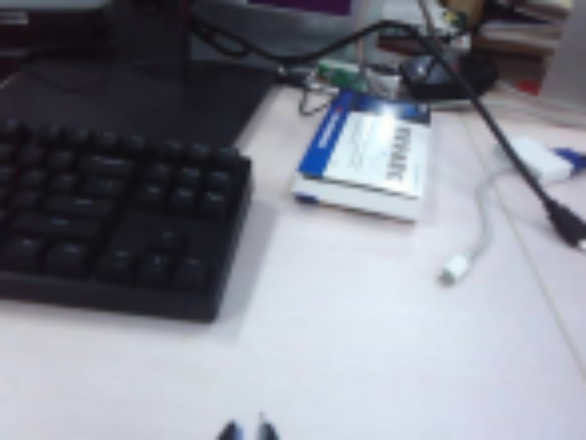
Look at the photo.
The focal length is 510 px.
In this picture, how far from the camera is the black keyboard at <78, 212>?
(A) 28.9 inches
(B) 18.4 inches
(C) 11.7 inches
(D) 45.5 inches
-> C
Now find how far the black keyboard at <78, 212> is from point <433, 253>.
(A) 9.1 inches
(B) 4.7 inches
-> A
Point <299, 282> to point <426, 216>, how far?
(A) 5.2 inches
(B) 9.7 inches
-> A
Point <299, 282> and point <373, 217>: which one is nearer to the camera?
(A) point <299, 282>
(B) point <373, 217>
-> A
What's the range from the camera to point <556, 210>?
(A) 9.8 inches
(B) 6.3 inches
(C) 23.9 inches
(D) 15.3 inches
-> D
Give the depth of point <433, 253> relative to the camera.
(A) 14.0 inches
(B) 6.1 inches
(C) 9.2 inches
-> A
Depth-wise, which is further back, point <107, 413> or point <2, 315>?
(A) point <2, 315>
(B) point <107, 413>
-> A
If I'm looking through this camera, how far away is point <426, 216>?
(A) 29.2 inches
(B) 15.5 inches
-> B
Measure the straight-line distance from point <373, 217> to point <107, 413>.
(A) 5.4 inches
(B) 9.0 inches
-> B
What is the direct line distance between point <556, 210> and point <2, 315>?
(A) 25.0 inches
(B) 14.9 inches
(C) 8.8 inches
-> B
